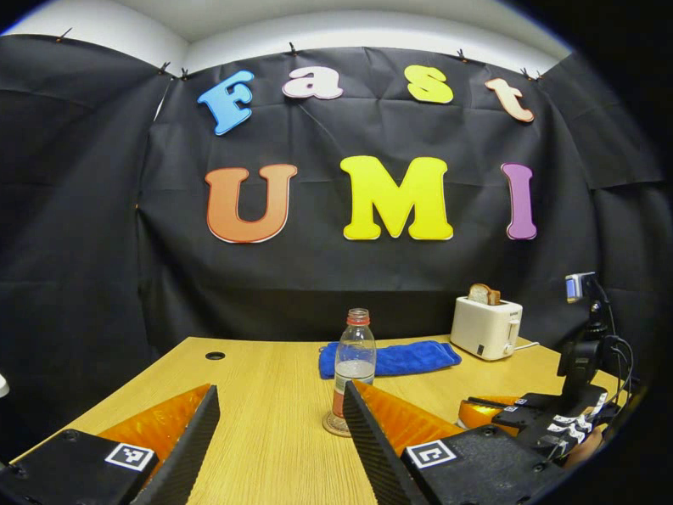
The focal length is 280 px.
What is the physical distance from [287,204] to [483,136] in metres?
0.764

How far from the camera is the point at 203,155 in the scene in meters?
0.773

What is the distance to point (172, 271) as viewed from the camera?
73.8 cm

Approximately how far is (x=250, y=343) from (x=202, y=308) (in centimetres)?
20.7

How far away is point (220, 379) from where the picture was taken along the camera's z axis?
45.3 centimetres

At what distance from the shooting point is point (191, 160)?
76.0cm

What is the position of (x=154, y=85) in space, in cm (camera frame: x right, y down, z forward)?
(-67.2, -80.8, 69.6)

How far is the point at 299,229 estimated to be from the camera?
75.8 cm

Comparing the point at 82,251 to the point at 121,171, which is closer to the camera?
the point at 82,251

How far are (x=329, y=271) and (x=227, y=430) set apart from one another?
1.746ft

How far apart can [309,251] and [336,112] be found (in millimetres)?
541

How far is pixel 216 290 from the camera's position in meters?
0.734

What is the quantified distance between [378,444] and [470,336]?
67.9 cm

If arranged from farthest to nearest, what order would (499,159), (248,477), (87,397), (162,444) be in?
(499,159) → (87,397) → (248,477) → (162,444)

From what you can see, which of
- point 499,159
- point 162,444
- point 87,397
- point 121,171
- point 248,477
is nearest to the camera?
point 162,444

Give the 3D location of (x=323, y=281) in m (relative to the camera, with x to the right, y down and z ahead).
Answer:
(-0.034, 0.091, 0.743)

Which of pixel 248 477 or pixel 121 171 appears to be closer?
pixel 248 477

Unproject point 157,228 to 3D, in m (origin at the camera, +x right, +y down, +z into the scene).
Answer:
(-0.555, -0.098, 0.708)

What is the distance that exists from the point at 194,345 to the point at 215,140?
0.759m

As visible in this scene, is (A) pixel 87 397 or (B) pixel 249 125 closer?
(A) pixel 87 397

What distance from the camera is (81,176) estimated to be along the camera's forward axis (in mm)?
486

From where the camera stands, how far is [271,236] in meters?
0.751

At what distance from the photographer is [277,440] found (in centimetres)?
28.5
